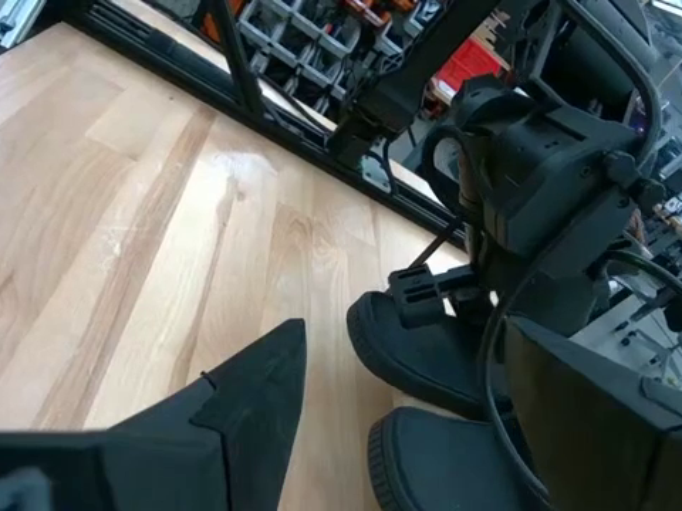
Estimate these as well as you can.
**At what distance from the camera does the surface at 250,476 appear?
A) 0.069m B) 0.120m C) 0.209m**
A

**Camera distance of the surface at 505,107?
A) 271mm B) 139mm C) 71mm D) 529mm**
A

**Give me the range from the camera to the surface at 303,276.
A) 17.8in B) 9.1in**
A

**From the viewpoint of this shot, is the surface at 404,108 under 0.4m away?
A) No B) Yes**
A

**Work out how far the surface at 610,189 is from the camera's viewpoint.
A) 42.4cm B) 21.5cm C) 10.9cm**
B

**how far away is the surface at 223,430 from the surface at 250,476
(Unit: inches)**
0.6in

